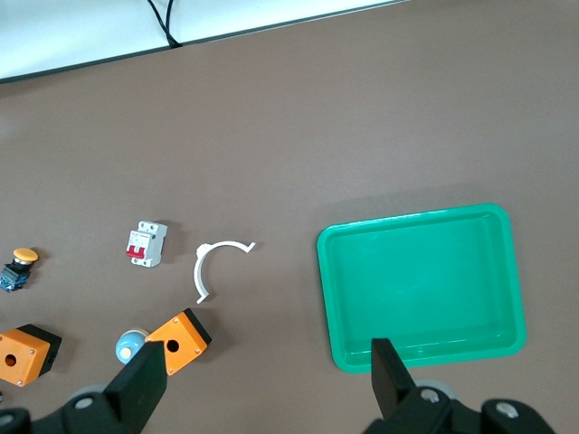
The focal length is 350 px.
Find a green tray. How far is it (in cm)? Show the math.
Pixel: (425, 280)
Edge pixels: (324, 303), (516, 276)
Span in the image = sqrt((516 - 324)**2 + (303 - 276)**2) = 194 px
Actual span ~ 32.8 cm
Depth = focal length * actual span / span in the image = 350 * 32.8 / 194 = 59.2 cm
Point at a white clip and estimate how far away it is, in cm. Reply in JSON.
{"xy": [204, 249], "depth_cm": 64.6}
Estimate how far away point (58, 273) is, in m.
0.68
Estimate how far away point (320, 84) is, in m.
0.63
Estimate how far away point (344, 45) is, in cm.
63.0
